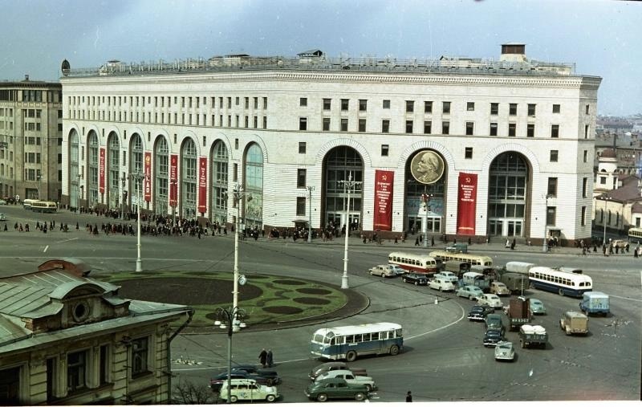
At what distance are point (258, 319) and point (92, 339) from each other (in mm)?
21972

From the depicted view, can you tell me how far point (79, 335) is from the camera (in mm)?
26625

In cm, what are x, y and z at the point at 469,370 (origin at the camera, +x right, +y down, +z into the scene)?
(657, 741, 4072)

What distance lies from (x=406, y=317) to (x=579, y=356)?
10.4 meters

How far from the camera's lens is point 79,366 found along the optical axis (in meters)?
27.1

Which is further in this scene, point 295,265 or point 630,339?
point 295,265

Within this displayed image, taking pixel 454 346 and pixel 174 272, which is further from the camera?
pixel 174 272

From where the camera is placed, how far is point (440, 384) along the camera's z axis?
125ft

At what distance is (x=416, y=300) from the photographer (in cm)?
5603

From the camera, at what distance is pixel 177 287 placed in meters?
56.0

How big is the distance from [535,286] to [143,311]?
38.5 meters

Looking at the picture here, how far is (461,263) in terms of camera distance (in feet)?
214

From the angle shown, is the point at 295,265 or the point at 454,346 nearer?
the point at 454,346

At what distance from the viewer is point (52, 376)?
2625cm

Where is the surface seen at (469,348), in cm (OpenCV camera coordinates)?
(725, 708, 4469)

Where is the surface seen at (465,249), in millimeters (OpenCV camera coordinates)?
(11545, 3666, 73500)

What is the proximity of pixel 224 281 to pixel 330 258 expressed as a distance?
45.9 ft

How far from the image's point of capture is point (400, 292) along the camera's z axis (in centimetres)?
5828

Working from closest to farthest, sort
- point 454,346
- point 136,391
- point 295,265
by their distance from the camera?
point 136,391 → point 454,346 → point 295,265

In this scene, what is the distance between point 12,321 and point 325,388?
1329cm

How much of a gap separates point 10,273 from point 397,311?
935 inches

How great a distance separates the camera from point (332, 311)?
51.5 m

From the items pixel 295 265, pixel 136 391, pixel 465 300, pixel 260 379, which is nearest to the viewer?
pixel 136 391
